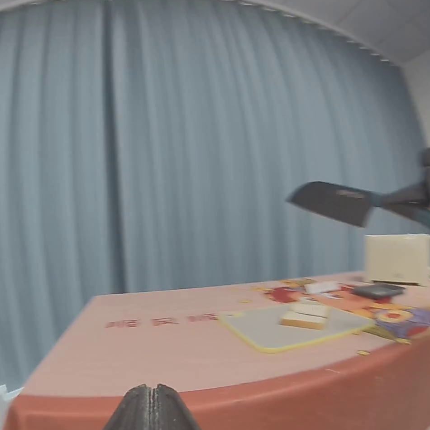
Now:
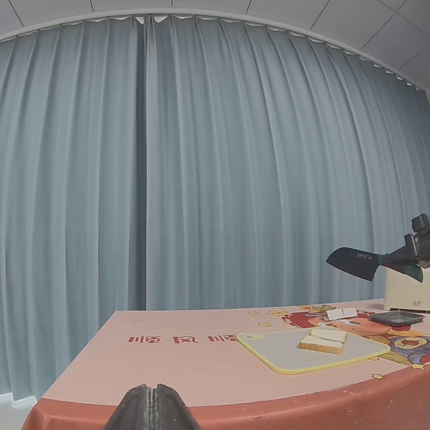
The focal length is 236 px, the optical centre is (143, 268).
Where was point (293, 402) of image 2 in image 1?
[276, 382]
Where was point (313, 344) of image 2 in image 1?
[295, 320]
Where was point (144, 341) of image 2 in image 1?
[122, 325]
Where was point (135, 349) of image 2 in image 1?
[114, 335]
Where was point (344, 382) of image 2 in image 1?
[327, 358]
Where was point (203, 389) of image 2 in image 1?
[184, 373]
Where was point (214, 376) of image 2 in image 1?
[194, 358]
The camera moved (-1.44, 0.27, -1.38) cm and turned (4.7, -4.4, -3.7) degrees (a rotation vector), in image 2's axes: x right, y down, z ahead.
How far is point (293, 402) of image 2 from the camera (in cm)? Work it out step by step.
Match in image 1: (276, 382)
Lens distortion: too large to triangulate
Depth by eye: about 21.4 cm
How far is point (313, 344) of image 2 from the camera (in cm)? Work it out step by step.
Match in image 1: (295, 320)
Lens distortion: too large to triangulate
Depth by eye: about 35.3 cm
